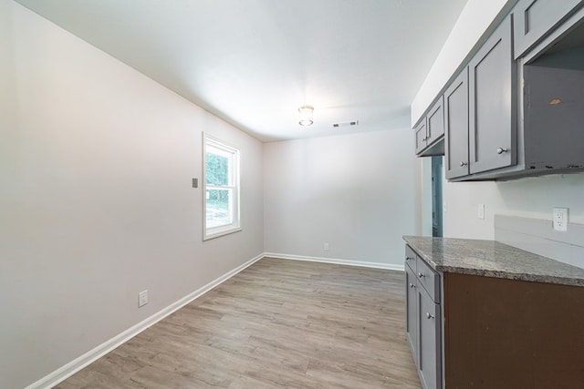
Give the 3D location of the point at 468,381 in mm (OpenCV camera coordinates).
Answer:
(831, 881, 1025)

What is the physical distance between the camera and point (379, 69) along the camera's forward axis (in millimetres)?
2049

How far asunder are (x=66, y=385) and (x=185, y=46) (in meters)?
2.60

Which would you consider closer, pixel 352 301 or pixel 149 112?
pixel 149 112

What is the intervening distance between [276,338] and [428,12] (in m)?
2.77

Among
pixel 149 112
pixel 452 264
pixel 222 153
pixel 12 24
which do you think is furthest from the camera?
pixel 222 153

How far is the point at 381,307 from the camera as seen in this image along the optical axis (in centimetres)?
251

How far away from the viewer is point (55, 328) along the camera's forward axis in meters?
1.51

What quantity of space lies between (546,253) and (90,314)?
10.1 feet

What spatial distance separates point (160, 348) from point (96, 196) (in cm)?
138

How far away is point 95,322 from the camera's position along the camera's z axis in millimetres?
1745

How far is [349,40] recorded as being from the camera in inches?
65.5

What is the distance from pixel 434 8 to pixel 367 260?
3542 millimetres

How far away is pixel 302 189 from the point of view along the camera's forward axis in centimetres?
439

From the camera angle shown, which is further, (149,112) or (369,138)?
(369,138)

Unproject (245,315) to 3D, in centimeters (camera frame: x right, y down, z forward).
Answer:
(-51, 132, 237)

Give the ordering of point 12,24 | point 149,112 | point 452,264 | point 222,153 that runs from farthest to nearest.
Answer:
point 222,153 > point 149,112 > point 12,24 > point 452,264

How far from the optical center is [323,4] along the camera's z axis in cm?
135

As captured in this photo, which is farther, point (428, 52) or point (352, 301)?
point (352, 301)

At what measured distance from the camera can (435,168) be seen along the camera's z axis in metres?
3.99

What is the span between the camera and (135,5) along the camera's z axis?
4.46 ft

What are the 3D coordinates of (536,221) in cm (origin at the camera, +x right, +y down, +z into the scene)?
(140, 16, 125)

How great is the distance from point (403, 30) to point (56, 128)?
8.45ft
